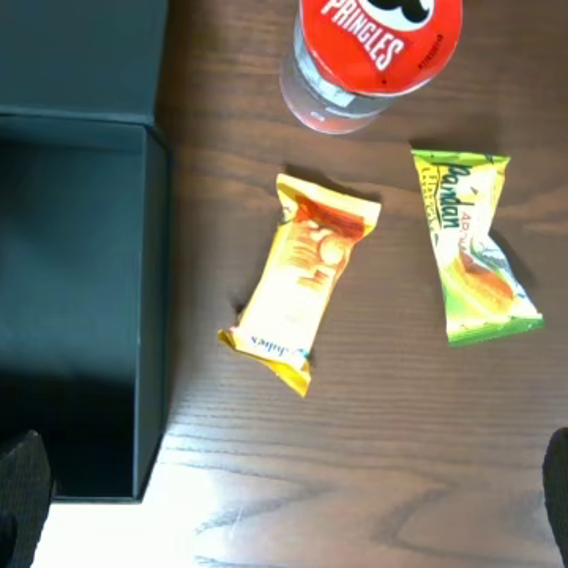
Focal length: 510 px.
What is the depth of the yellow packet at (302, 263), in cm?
30.2
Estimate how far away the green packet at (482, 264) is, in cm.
31.0
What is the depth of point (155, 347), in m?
0.281
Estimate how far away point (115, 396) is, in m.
0.316
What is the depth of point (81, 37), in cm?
23.4
